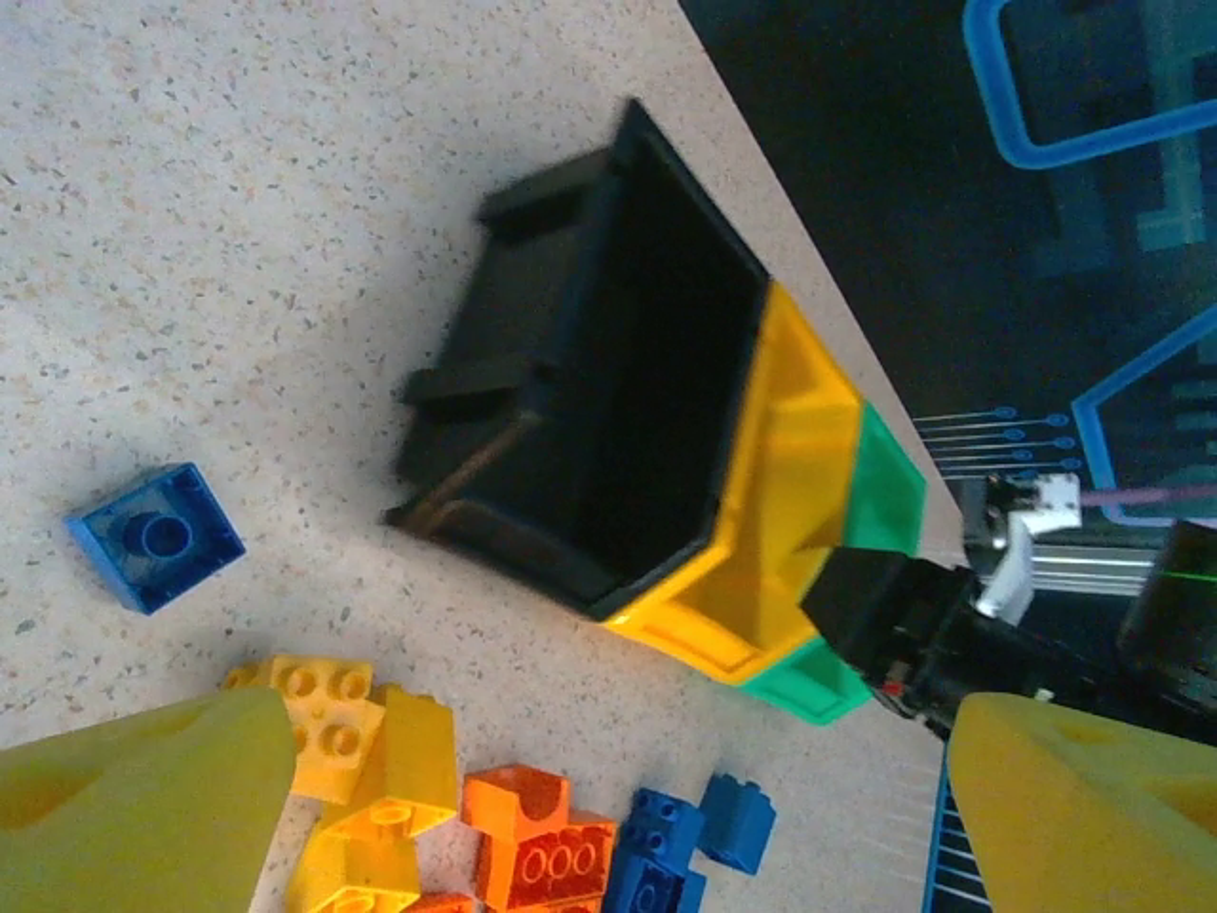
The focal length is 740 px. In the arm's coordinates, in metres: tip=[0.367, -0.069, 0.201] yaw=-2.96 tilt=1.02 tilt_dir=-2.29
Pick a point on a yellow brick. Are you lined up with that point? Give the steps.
Yellow brick: at (407, 788)
Spot straight below the gripper: (131, 612)
Error right in the image ≈ 0.073 m
Error up in the image ≈ -0.061 m
Image right, in the arm's axes = (cos(yaw), sin(yaw)) = (cos(-2.96), sin(-2.96)) = (-0.984, -0.181)
Image up, in the arm's axes = (-sin(yaw), cos(yaw)) = (0.181, -0.984)
Move = error right × image right + error up × image up = 0.073 × (-0.984, -0.181) + (-0.061) × (0.181, -0.984) = (-0.083, 0.047) m
Target = tip + move = (0.367, -0.069) + (-0.083, 0.047) = (0.284, -0.022) m
Length of the move = √((-0.083)² + 0.047²) = 0.095 m
Lined up (within 0.02 m)? 0.095 ≥ 0.02, so no
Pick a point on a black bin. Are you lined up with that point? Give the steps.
Black bin: at (567, 447)
Spot straight below the gripper: (131, 612)
Error right in the image ≈ 0.184 m
Error up in the image ≈ 0.059 m
Image right, in the arm's axes = (cos(yaw), sin(yaw)) = (cos(-2.96), sin(-2.96)) = (-0.984, -0.181)
Image up, in the arm's axes = (-sin(yaw), cos(yaw)) = (0.181, -0.984)
Move = error right × image right + error up × image up = 0.184 × (-0.984, -0.181) + 0.059 × (0.181, -0.984) = (-0.170, -0.091) m
Target = tip + move = (0.367, -0.069) + (-0.170, -0.091) = (0.197, -0.160) m
Length of the move = √((-0.170)² + (-0.091)²) = 0.193 m
Lined up (within 0.02 m)? 0.193 ≥ 0.02, so no
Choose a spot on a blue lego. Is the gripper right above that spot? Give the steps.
Blue lego: at (162, 537)
Spot straight below the gripper: (131, 612)
Error right in the image ≈ 0.007 m
Error up in the image ≈ 0.020 m
Image right, in the arm's axes = (cos(yaw), sin(yaw)) = (cos(-2.96), sin(-2.96)) = (-0.984, -0.181)
Image up, in the arm's axes = (-sin(yaw), cos(yaw)) = (0.181, -0.984)
Move = error right × image right + error up × image up = 0.007 × (-0.984, -0.181) + 0.020 × (0.181, -0.984) = (-0.003, -0.021) m
Target = tip + move = (0.367, -0.069) + (-0.003, -0.021) = (0.364, -0.090) m
Length of the move = √((-0.003)² + (-0.021)²) = 0.021 m
Lined up (within 0.02 m)? 0.021 ≥ 0.02, so no
